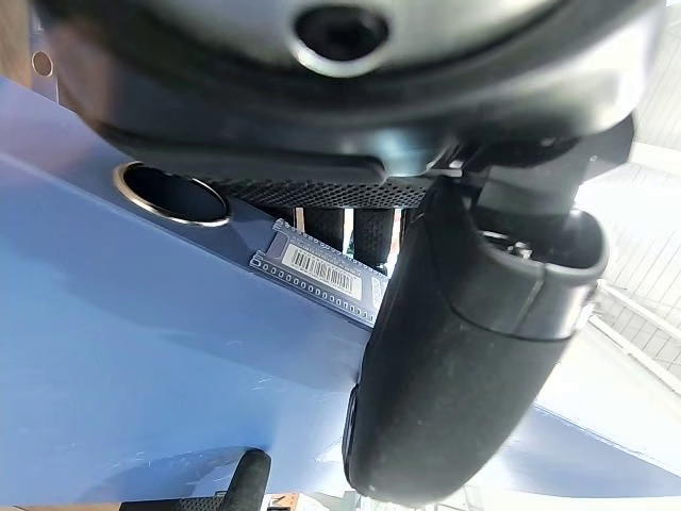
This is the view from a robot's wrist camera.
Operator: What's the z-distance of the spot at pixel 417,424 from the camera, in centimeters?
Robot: I'd say 8.0 centimeters.
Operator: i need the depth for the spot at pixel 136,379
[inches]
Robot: It's 4.9 inches away.
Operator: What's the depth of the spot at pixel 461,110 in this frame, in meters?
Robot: Somewhere near 0.049 meters.
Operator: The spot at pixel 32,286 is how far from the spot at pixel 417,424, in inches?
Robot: About 4.4 inches apart.
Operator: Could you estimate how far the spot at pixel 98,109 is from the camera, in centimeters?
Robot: It's roughly 5.1 centimeters from the lens.
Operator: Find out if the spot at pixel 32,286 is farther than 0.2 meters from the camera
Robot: no
